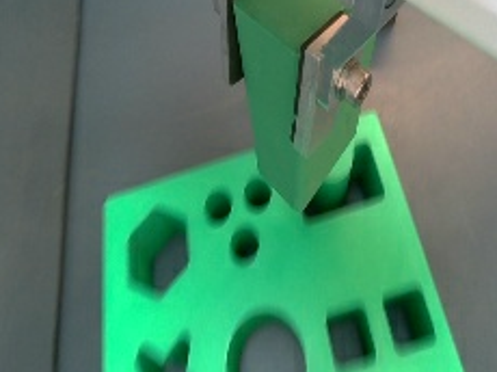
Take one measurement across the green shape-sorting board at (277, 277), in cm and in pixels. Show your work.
Real size ≈ 23.3 cm
Opposite edges: (104, 277), (431, 277)
Size in the image = 431 − 104 = 327 px
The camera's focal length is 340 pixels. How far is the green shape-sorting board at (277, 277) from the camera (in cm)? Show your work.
Distance from the camera = focal length × real size ÷ size in the image = 340 × 23.3 ÷ 327 = 24.2 cm
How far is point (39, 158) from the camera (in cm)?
33.1
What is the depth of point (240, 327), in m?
0.237
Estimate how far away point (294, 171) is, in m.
0.175
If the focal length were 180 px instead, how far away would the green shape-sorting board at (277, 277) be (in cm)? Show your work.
Distance from the camera = focal length × real size ÷ size in the image = 180 × 23.3 ÷ 327 = 12.8 cm
